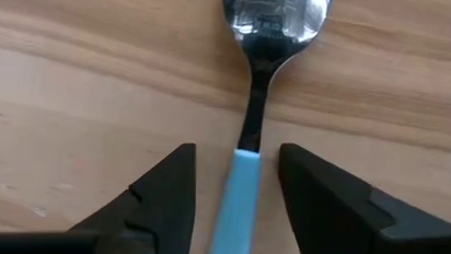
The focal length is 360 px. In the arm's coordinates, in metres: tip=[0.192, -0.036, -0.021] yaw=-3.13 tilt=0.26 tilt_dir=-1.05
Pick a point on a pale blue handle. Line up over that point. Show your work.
Pale blue handle: pixel (230, 247)
Spot straight below the gripper: (245, 158)
Offset right in the image ≈ -0.003 m
Offset up in the image ≈ -0.027 m
Image right, in the arm's axes = (cos(yaw), sin(yaw)) = (cos(-3.13), sin(-3.13)) = (-1.000, -0.012)
Image up, in the arm's axes = (-sin(yaw), cos(yaw)) = (0.012, -1.000)
Move = offset right · image right + offset up · image up = -0.003 · (-1.000, -0.012) + (-0.027) · (0.012, -1.000) = (0.003, 0.027) m
New position = tip + move = (0.192, -0.036) + (0.003, 0.027) = (0.195, -0.009) m
Length of the move = √(0.003² + 0.027²) = 0.027 m
Already lined up (within 0.02 m)? 0.027 ≥ 0.02, so no
